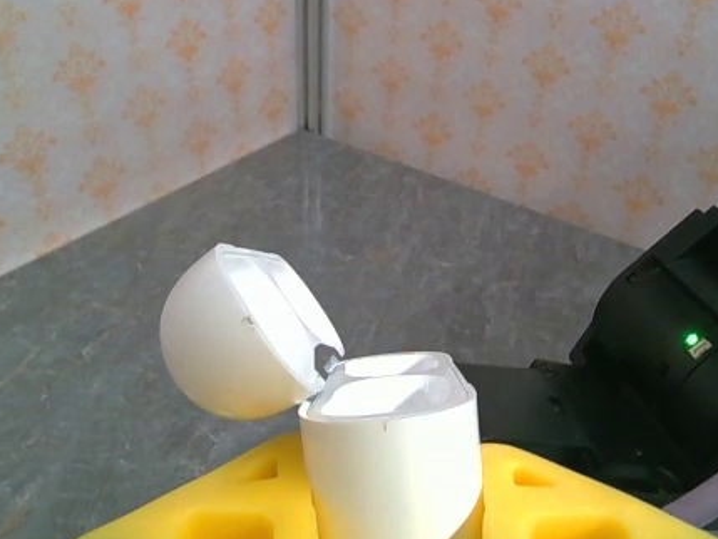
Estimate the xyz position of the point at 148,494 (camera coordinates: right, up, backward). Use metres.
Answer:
(-0.143, -0.153, -0.462)

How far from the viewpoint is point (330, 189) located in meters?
0.812

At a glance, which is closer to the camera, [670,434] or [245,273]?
[245,273]

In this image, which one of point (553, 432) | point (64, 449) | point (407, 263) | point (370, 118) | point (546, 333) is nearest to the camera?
point (553, 432)

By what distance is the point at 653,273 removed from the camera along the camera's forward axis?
0.240m

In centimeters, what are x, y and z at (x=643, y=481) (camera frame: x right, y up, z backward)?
(9.6, -7.1, -21.9)

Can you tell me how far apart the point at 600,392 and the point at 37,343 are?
492 millimetres

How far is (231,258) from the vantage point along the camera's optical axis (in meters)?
0.077

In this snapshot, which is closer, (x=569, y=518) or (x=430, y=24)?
(x=569, y=518)

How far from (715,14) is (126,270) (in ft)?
2.103

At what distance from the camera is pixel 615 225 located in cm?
79.2

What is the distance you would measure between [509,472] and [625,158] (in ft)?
2.443

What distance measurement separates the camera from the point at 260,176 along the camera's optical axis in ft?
2.736

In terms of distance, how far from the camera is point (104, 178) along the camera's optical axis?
2.432 feet

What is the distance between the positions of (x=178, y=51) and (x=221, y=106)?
10.4cm

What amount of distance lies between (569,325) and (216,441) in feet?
1.100

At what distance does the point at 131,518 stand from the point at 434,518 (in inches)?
1.23

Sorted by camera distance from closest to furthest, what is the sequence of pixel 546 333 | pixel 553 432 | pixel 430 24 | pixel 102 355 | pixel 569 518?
pixel 569 518
pixel 553 432
pixel 102 355
pixel 546 333
pixel 430 24

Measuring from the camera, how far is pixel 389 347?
587 millimetres

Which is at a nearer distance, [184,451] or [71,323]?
[184,451]

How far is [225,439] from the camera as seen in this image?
0.501 metres

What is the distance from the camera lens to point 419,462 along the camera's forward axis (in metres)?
0.070

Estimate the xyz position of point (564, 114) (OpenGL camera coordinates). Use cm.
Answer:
(24.6, 18.5, -76.5)
